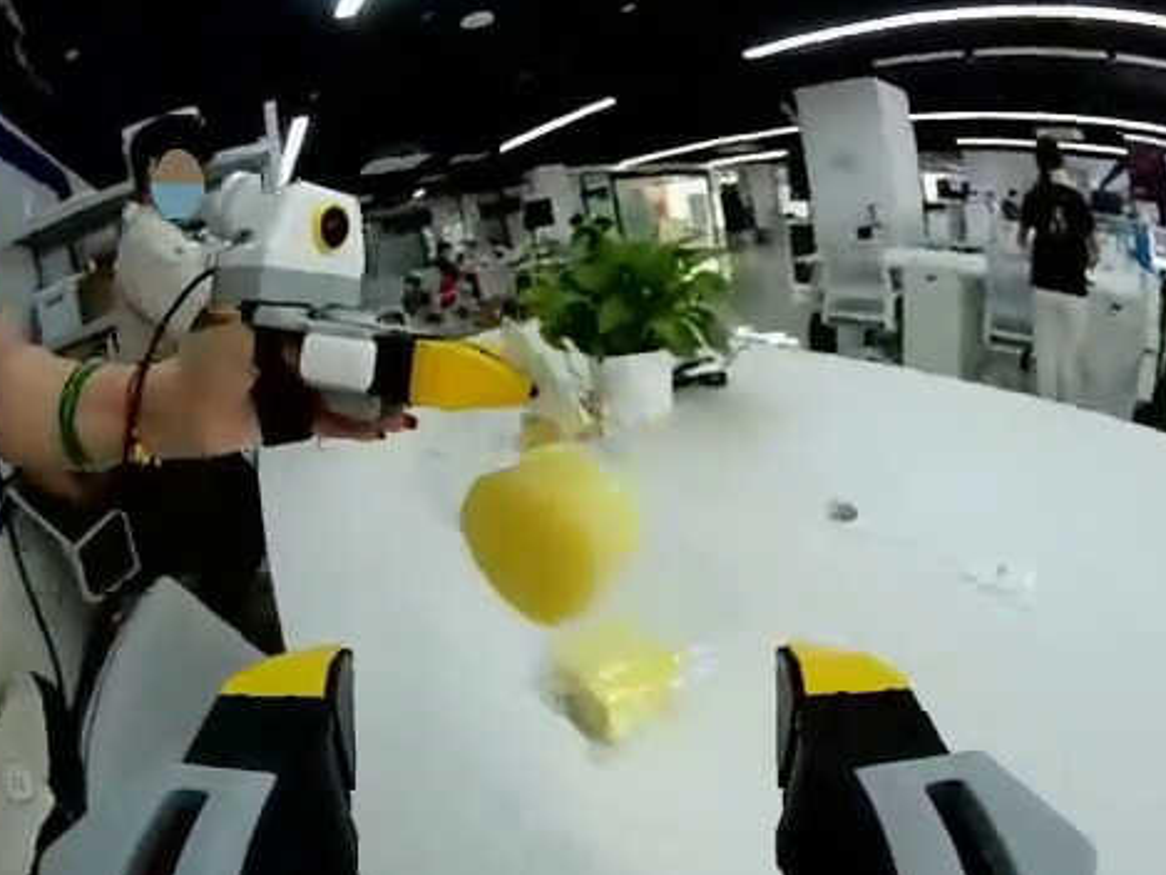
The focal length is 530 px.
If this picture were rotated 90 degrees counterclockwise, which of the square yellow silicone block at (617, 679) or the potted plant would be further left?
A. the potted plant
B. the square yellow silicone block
A

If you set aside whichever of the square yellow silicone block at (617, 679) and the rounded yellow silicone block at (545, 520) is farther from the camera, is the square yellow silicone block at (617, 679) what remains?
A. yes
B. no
B

